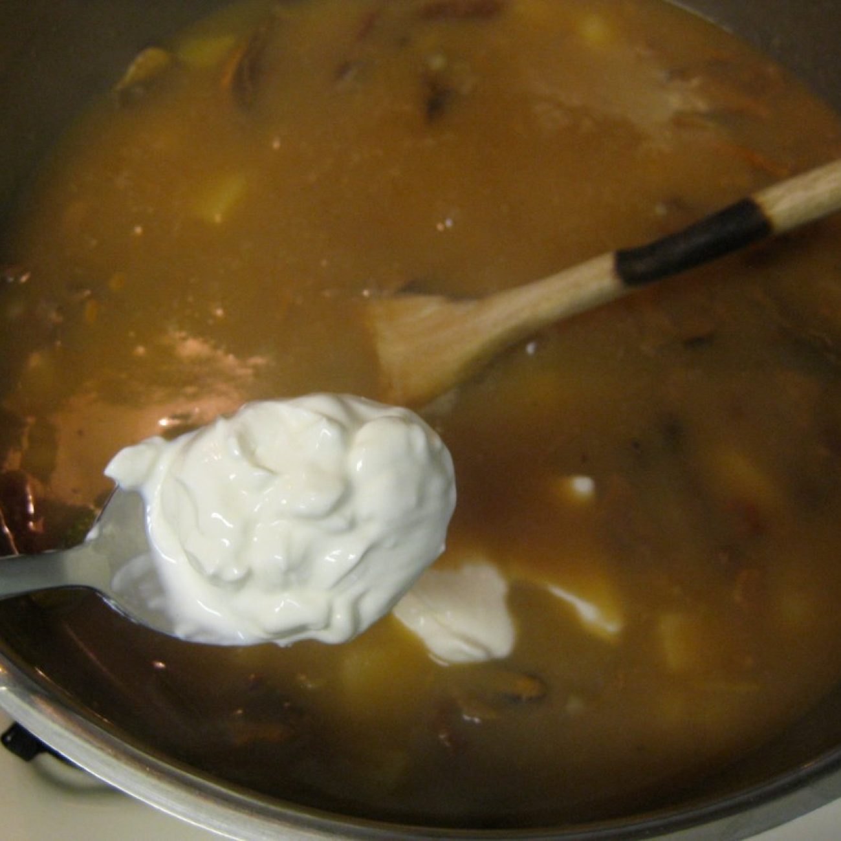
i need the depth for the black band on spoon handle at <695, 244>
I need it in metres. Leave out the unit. 0.346
